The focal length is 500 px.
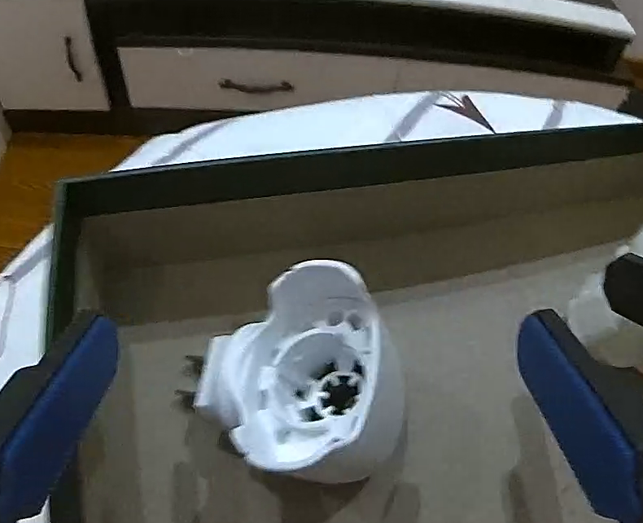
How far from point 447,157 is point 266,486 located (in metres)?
0.121

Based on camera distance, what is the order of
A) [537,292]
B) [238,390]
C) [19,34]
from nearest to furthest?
[238,390], [537,292], [19,34]

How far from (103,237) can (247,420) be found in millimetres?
74

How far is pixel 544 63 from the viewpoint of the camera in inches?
36.76

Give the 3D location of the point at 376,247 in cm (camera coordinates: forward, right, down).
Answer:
(18.9, 2.1, -0.5)

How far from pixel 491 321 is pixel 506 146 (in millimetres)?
65

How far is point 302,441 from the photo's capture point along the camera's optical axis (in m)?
0.122

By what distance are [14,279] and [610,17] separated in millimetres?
1155

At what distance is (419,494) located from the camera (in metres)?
0.151

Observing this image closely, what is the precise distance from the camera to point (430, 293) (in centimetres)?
18.5

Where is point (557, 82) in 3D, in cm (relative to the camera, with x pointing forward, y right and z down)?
(97.0, 52.8, -37.5)

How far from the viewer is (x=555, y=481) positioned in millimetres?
154

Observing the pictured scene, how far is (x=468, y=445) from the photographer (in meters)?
0.160

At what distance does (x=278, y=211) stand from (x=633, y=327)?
0.129 m

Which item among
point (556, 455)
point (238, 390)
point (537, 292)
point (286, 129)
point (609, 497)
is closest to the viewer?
point (609, 497)

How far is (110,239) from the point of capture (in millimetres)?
151

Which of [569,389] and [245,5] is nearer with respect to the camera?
[569,389]

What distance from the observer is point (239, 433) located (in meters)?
0.112

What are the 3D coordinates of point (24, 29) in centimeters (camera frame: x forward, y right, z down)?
(79.6, -59.8, -43.6)

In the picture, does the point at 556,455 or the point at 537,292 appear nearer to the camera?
the point at 556,455

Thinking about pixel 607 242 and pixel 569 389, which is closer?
pixel 569 389

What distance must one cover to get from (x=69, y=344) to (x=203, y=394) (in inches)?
2.11

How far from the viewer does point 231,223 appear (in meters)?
0.161
